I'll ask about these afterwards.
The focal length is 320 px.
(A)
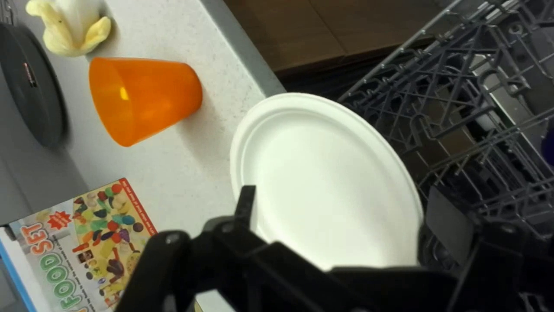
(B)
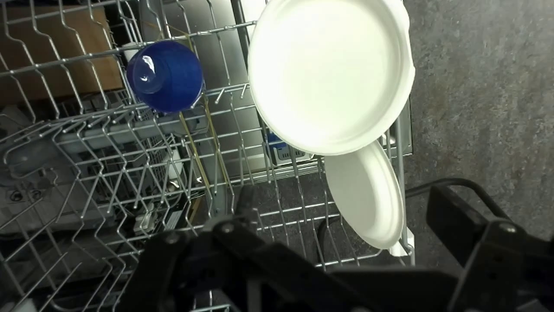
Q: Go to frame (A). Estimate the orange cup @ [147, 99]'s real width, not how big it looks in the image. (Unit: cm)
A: 6.6 centimetres
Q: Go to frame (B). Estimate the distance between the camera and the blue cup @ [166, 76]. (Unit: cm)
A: 34.3 centimetres
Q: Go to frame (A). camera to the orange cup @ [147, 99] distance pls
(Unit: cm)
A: 26.5 centimetres
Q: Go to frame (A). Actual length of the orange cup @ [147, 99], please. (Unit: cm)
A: 9.7 centimetres
